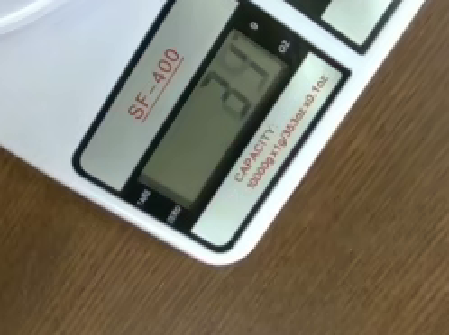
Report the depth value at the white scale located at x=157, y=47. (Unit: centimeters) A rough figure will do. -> 17 centimeters.
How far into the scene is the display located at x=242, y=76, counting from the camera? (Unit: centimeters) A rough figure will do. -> 17 centimeters.
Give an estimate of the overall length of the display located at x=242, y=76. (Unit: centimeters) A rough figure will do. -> 5 centimeters.
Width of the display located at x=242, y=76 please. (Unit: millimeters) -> 19 millimeters.
